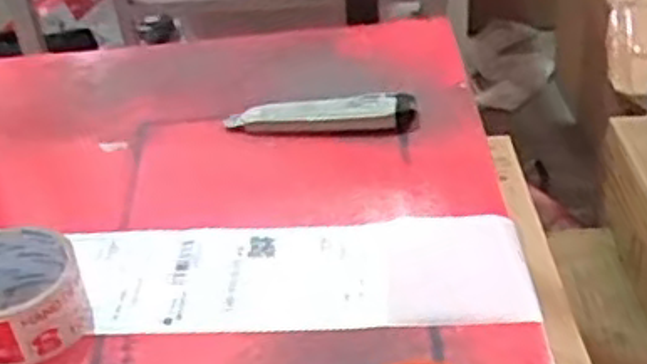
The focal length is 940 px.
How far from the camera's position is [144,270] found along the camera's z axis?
0.65 metres

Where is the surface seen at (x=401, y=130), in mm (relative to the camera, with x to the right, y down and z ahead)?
(64, -42, 765)

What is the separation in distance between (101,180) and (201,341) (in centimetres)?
19.6

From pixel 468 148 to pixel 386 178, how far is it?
70 mm

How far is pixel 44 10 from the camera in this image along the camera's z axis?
2640mm

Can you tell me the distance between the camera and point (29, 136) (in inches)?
31.37

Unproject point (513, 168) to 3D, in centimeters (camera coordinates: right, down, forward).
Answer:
(25.7, -1.8, 126.0)

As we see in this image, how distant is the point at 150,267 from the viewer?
654 millimetres

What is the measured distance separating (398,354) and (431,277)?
0.07 meters

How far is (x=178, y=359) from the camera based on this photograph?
588 mm

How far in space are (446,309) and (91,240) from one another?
0.26 metres

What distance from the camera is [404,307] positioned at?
0.61 m

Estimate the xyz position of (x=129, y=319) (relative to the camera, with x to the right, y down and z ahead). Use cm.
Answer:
(-12.6, 9.0, 62.2)

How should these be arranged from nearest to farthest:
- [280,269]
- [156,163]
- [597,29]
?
[280,269] → [156,163] → [597,29]

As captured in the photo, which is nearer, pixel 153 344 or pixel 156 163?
pixel 153 344

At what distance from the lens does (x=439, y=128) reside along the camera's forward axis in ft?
2.54

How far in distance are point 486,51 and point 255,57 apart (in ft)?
5.28

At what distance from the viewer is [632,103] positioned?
1489mm

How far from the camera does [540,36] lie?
8.365 feet

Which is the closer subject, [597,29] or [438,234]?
[438,234]

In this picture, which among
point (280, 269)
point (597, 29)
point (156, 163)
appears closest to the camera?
point (280, 269)

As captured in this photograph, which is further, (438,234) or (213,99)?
(213,99)

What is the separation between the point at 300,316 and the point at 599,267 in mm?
633
